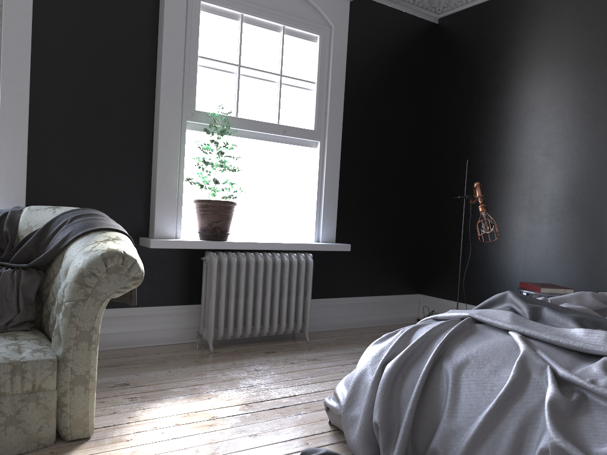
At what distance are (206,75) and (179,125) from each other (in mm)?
519

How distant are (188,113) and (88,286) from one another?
2.23 metres

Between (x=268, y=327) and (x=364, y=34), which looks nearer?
(x=268, y=327)

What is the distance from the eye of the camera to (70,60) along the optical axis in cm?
397

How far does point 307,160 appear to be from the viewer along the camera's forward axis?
5.47 meters

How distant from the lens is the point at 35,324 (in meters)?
3.09

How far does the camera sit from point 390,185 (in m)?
5.82

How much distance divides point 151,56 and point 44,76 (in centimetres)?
84

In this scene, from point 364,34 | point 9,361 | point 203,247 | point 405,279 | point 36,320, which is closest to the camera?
point 9,361

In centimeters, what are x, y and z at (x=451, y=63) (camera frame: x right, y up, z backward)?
(166, 196, -588)

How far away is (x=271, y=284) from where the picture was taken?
187 inches

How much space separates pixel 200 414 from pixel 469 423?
156cm

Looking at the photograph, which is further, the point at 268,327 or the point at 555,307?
the point at 268,327

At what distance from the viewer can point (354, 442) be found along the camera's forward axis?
2369mm

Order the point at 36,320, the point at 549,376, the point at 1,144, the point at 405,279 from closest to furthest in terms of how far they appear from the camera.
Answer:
the point at 549,376 < the point at 36,320 < the point at 1,144 < the point at 405,279

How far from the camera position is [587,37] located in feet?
15.1

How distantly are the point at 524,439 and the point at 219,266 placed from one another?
9.72ft

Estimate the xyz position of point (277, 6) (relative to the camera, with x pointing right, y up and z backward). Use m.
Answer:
(-0.24, 2.11, -4.79)

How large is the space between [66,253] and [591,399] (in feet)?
8.40

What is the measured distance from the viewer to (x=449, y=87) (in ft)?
19.4

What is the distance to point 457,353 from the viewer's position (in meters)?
2.37

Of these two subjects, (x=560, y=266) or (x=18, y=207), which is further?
(x=560, y=266)

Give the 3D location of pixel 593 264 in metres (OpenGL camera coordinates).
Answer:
(2.49, -0.23, -4.52)
